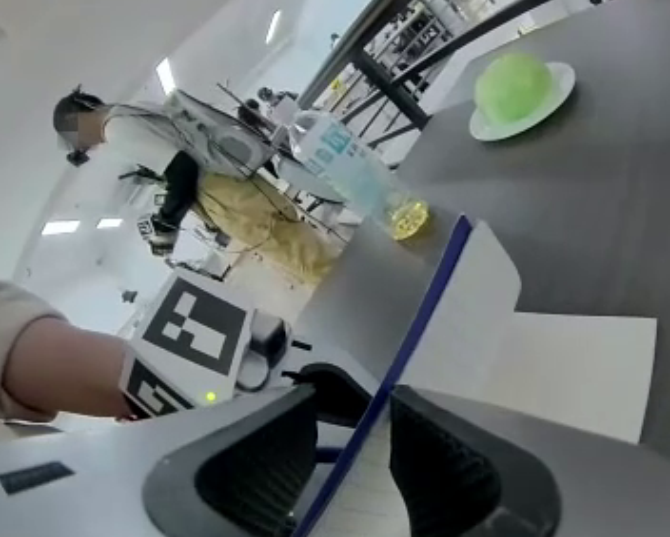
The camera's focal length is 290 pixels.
The white inner page at pixel (583, 368) to the point at (360, 252), how far?
[A] 111.5 cm
[B] 33.6 cm
[C] 61.2 cm
[D] 18.5 cm
[B]
If you measured from the camera, would the white inner page at pixel (583, 368) or the point at (360, 252) be closer?
[A] the white inner page at pixel (583, 368)
[B] the point at (360, 252)
[A]
Tell which is farther away: the point at (229, 292) or the point at (341, 193).
[A] the point at (229, 292)
[B] the point at (341, 193)
[B]
Could you figure out which of the point at (113, 98) and the point at (556, 419) is farther away?
[A] the point at (556, 419)
[B] the point at (113, 98)
[B]
Estimate how far from the lens the point at (608, 155) is.
[A] 16.9 cm
[B] 31.5 cm
[A]
